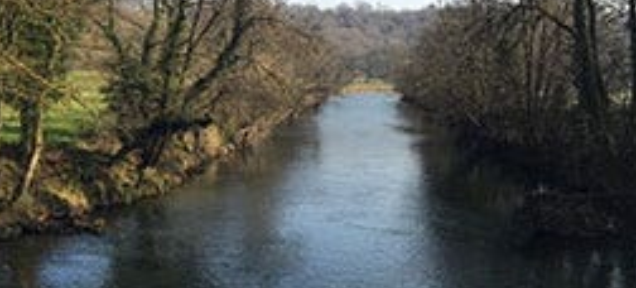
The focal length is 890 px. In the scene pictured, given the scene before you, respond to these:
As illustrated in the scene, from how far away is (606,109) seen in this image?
84.9 feet

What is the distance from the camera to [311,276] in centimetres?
1835

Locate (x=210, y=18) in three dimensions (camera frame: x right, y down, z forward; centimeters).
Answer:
(-404, -478, 3405)

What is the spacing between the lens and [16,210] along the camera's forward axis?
888 inches

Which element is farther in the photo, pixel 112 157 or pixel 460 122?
pixel 460 122

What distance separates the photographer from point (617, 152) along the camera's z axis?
2491cm

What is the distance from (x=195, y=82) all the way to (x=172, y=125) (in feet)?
14.7

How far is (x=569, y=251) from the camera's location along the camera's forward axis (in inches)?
826

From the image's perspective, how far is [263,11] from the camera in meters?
36.1

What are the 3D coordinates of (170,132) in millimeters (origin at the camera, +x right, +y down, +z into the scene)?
(-4987, -409, 30776)

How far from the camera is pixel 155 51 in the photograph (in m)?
34.5

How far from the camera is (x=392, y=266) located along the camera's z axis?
19.3 meters

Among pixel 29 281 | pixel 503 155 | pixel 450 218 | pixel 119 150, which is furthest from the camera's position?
pixel 503 155

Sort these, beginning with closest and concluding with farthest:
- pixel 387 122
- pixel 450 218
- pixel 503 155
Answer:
pixel 450 218
pixel 503 155
pixel 387 122

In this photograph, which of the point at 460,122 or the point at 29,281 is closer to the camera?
the point at 29,281

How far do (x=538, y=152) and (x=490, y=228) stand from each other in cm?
1102

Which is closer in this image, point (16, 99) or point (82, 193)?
point (16, 99)

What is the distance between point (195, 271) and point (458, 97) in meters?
30.7

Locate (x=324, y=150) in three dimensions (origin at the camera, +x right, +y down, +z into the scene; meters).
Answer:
(0.37, 0.30, 43.97)

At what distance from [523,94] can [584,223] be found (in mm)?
15100

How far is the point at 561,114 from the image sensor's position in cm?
3231

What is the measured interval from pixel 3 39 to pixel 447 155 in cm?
2649

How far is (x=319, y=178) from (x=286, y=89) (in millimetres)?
10525
